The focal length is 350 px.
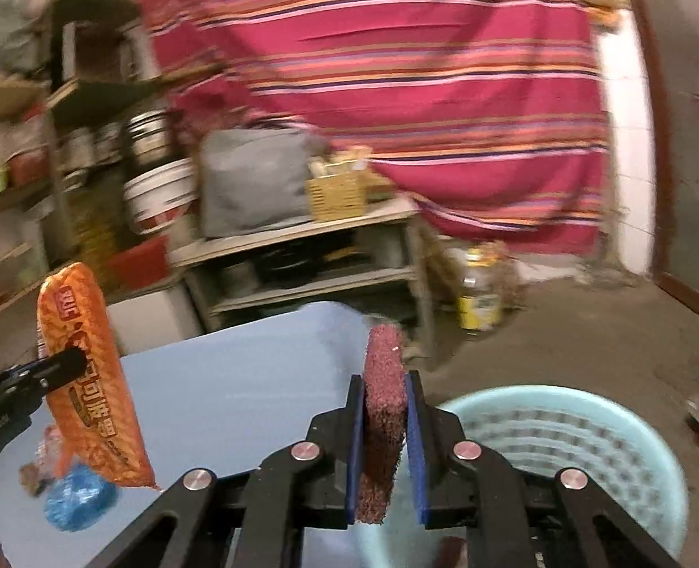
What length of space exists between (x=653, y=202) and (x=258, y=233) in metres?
1.695

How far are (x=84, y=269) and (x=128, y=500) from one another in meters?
0.284

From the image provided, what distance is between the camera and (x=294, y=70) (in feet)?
3.777

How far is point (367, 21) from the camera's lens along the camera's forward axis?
3.384ft

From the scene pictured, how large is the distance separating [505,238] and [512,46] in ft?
2.760

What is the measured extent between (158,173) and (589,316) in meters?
1.773

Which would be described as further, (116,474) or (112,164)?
(112,164)

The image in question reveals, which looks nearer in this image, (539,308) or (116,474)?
(116,474)

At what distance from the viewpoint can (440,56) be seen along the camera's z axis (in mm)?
1101

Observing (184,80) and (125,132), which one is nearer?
(125,132)

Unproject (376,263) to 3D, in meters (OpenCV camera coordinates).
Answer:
(0.088, -0.067, 1.134)

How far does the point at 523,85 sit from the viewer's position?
1.116 metres

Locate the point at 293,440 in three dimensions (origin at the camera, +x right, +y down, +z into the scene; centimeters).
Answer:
(-6.1, 16.2, 33.7)

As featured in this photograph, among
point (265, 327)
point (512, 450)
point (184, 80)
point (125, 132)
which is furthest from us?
point (184, 80)

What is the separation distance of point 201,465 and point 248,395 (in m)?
0.122

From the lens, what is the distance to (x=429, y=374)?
1146 millimetres

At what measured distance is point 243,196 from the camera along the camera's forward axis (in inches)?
42.68

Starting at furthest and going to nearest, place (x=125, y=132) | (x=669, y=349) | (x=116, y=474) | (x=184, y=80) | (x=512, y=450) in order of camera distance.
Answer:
1. (x=184, y=80)
2. (x=125, y=132)
3. (x=669, y=349)
4. (x=512, y=450)
5. (x=116, y=474)

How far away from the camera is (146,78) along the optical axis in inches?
46.04

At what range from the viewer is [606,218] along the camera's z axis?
1339mm

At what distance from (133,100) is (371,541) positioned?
1.720 metres

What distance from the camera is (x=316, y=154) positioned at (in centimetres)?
106.1

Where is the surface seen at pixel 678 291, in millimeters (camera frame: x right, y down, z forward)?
(1460, 11, 1036)
